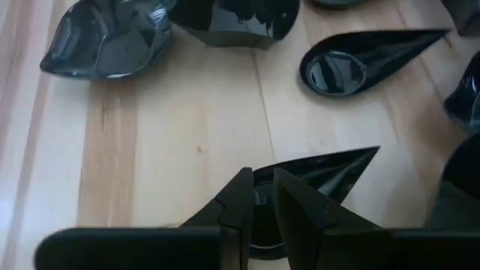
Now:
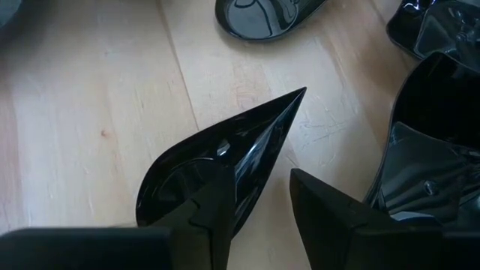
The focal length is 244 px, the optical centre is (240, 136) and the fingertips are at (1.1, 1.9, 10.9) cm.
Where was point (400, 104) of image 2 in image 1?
[450, 169]
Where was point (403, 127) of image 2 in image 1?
[452, 187]
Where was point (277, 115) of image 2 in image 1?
[350, 162]
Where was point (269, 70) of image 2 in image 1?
[337, 121]
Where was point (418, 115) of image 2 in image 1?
[465, 177]
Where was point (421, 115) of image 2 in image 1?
[469, 178]
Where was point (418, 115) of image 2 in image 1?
[466, 178]
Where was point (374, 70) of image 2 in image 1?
[427, 133]
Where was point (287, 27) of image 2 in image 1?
[356, 88]
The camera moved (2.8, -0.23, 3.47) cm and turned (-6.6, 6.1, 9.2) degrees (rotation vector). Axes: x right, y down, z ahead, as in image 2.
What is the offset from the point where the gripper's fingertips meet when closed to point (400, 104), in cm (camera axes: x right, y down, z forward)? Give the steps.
In image 1: (450, 169)
Lens distortion: small
Corrected for the turn = (450, 169) rotated by (6.6, -6.1, -9.2) degrees = (408, 110)
Shift in x = 408 − 400 = 8 px, too small to triangulate
Depth by eye ≈ 10.4 cm
Right of the camera = (x − centre x) × depth ÷ focal length = (400 − 240) × 10.4 ÷ 244 = 6.8 cm
Down from the camera = (y − centre y) × depth ÷ focal length = (104 − 136) × 10.4 ÷ 244 = -1.4 cm
From the fingertips = (right, down, depth) − fingertips = (6.8, -1.4, 10.4) − (1.1, 1.9, 10.9) = (5.7, -3.3, -0.5) cm
Between the fingers? no
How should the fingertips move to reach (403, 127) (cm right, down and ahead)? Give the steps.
In image 1: (452, 187)
Lens distortion: small
Corrected for the turn = (452, 187) rotated by (6.6, -6.1, -9.2) degrees = (411, 126)
Shift in x = 411 − 403 = 8 px, too small to triangulate
Depth by eye ≈ 10.5 cm
Right of the camera = (x − centre x) × depth ÷ focal length = (403 − 240) × 10.5 ÷ 244 = 7.0 cm
Down from the camera = (y − centre y) × depth ÷ focal length = (127 − 136) × 10.5 ÷ 244 = -0.4 cm
From the fingertips = (right, down, depth) − fingertips = (7.0, -0.4, 10.5) − (1.1, 1.9, 10.9) = (5.9, -2.3, -0.4) cm
Between the fingers? no
